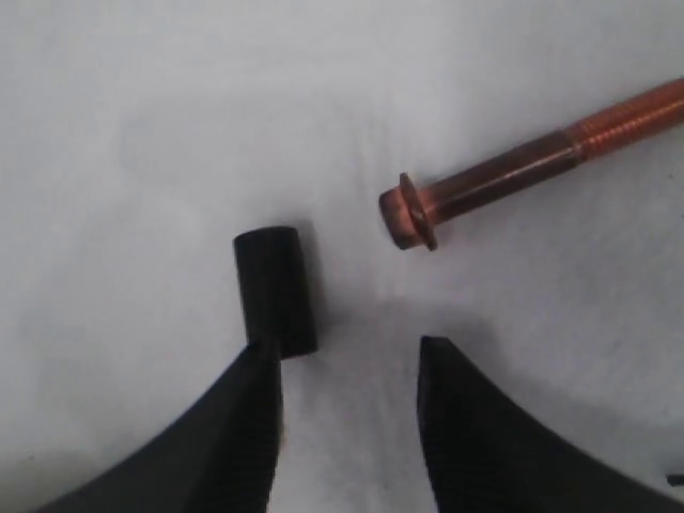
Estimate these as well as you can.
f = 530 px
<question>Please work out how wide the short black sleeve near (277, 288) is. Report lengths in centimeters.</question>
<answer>Approximately 1.9 centimeters.</answer>
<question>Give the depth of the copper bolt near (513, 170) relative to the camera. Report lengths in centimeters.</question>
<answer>Approximately 13.2 centimeters.</answer>
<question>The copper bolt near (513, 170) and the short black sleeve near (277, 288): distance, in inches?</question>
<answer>Approximately 2.7 inches.</answer>
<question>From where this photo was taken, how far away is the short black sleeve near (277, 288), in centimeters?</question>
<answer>Approximately 14.3 centimeters.</answer>
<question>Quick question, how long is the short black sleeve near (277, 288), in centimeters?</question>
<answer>Approximately 3.6 centimeters.</answer>
